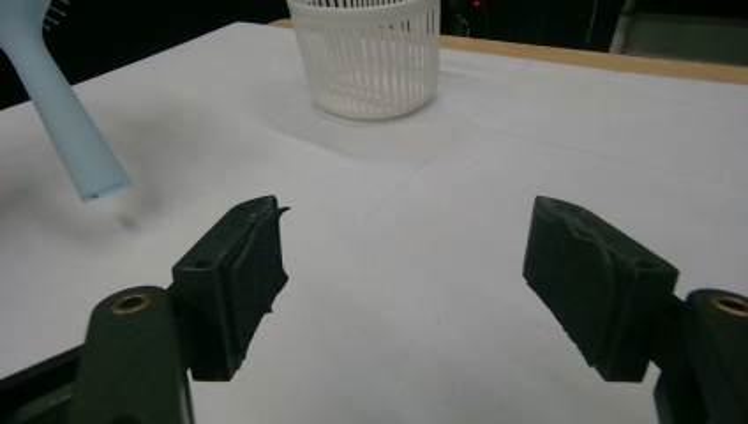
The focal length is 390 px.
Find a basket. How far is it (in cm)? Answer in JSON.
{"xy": [367, 39], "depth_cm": 28.4}
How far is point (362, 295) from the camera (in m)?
0.20
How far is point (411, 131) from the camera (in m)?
0.32
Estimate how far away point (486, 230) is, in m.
0.22
